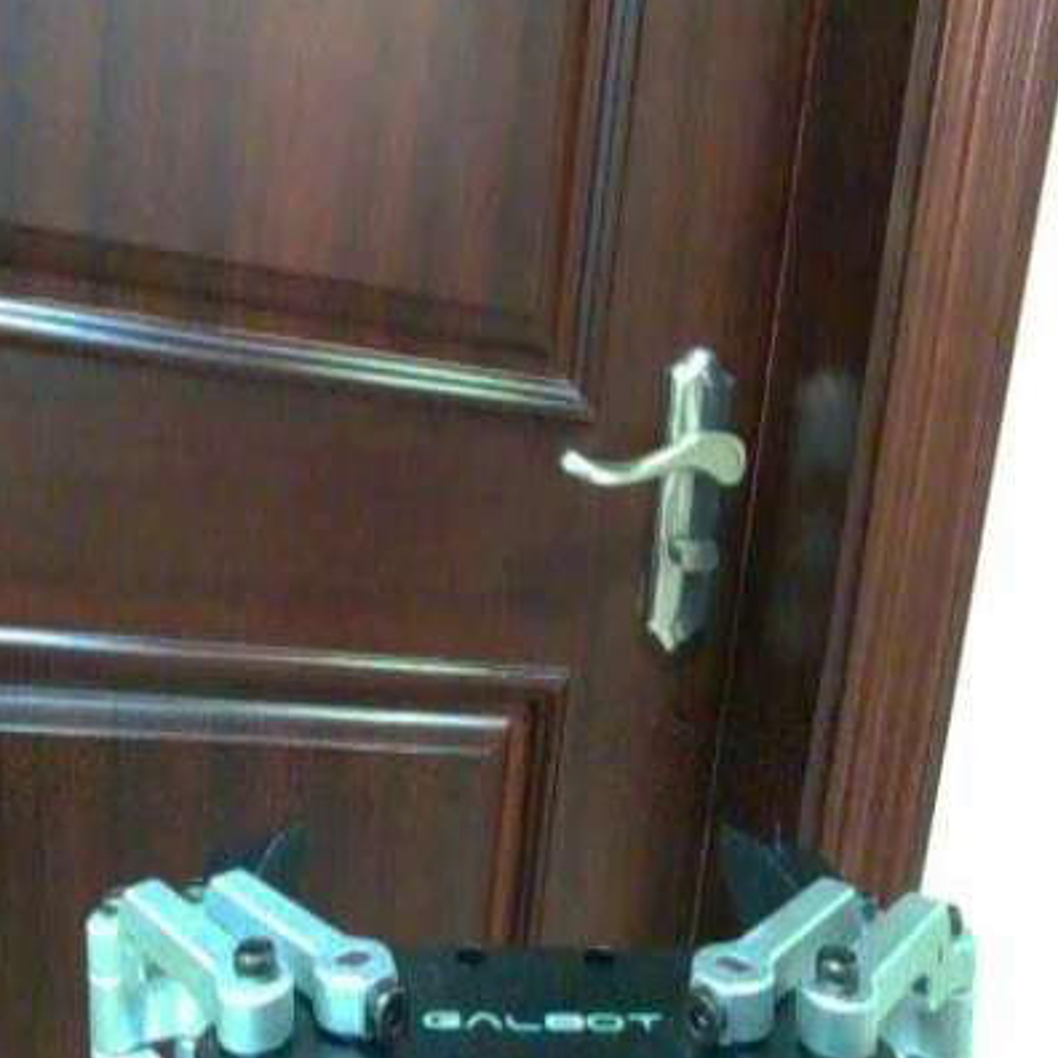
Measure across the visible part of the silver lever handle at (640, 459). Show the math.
Actual size ~ 11.4 cm
Edges: (562, 461), (743, 457)
Apparent size = sqrt((743 - 562)**2 + (461 - 457)**2) = 181 px
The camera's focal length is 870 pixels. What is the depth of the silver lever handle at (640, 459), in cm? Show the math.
Depth = focal length * actual size / apparent size = 870 * 11.4 / 181 = 54.8 cm
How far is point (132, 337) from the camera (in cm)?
49.0
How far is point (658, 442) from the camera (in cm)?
57.0
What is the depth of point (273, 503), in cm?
52.1
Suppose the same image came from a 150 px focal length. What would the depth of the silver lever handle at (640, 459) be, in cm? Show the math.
Depth = focal length * actual size / apparent size = 150 * 11.4 / 181 = 9.4 cm
